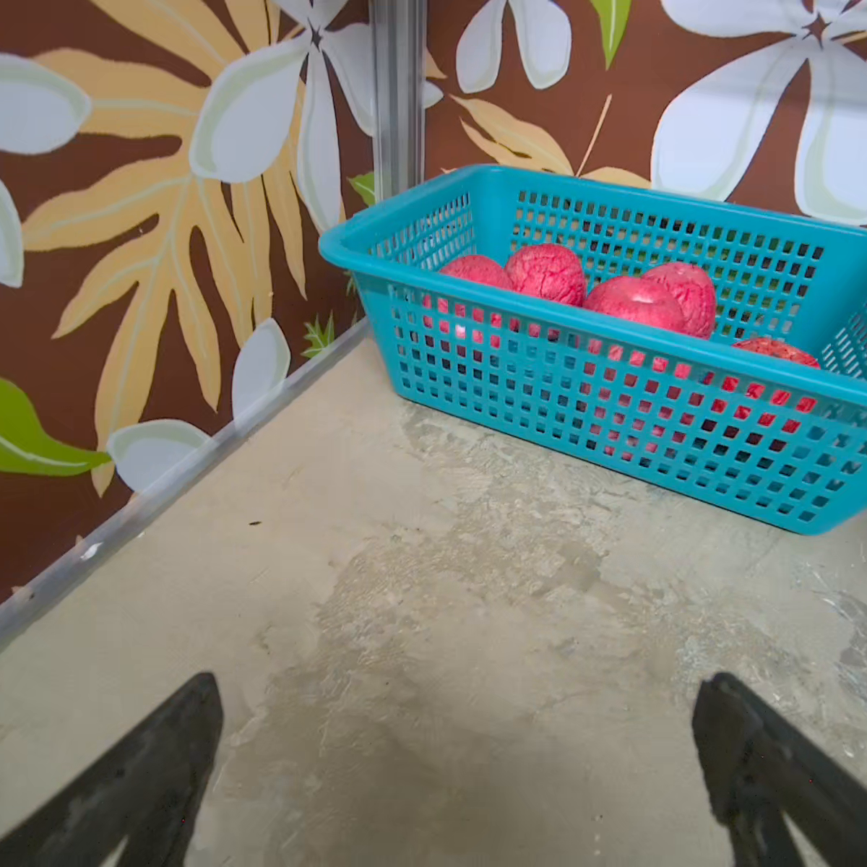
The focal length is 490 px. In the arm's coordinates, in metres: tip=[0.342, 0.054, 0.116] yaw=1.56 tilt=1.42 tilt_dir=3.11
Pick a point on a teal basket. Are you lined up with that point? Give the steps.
Teal basket: at (787, 443)
Where the gripper would land if lowered straight down: below the picture
Offset right in the picture ≈ 0.161 m
Offset up in the picture ≈ 0.138 m
Picture right, in the arm's axes = (cos(yaw), sin(yaw)) = (cos(1.56), sin(1.56)) = (0.011, 1.000)
Picture up, in the arm's axes = (-sin(yaw), cos(yaw)) = (-1.000, 0.011)
Move = offset right · picture right + offset up · picture up = 0.161 · (0.011, 1.000) + 0.138 · (-1.000, 0.011) = (-0.136, 0.163) m
Goal = tip + move = (0.342, 0.054) + (-0.136, 0.163) = (0.206, 0.217) m
Distance to move = √((-0.136)² + 0.163²) = 0.212 m
Lined up (within 0.02 m)? 0.212 ≥ 0.02, so no
